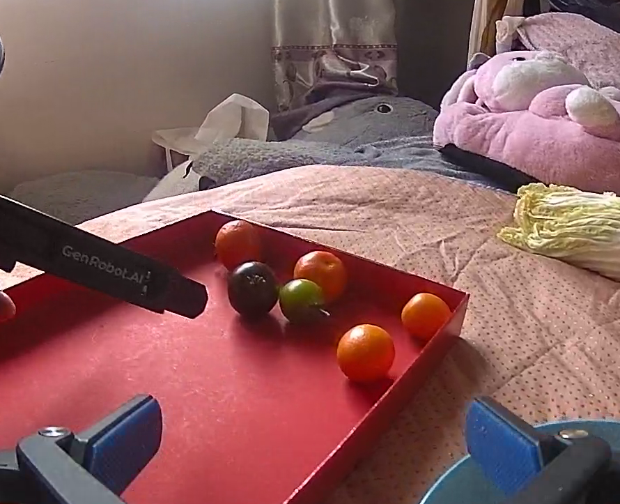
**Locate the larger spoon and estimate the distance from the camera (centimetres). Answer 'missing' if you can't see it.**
missing

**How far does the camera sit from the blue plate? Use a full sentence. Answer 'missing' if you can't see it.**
In this image, the depth of the blue plate is roughly 19.5 cm.

